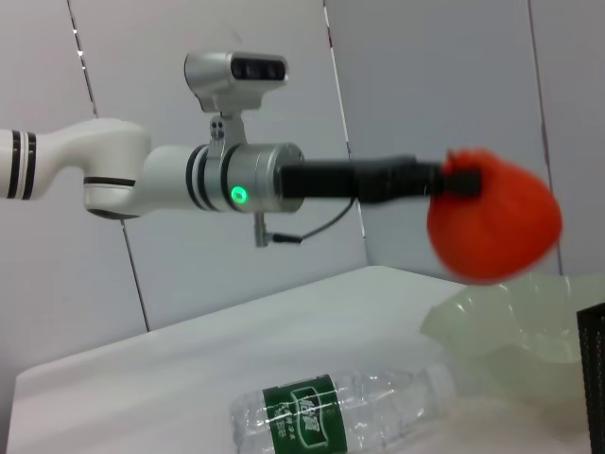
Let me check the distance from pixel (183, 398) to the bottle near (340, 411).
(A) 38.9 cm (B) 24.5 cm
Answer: (B)
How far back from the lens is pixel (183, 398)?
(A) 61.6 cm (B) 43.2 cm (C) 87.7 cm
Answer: (A)
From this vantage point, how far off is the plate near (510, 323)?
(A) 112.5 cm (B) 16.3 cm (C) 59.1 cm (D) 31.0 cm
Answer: (C)
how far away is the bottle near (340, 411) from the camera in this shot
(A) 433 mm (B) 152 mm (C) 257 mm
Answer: (A)
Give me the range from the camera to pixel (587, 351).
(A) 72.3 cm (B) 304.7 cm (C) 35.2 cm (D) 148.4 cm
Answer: (C)
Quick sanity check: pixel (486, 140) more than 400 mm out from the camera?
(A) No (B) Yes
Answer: (B)
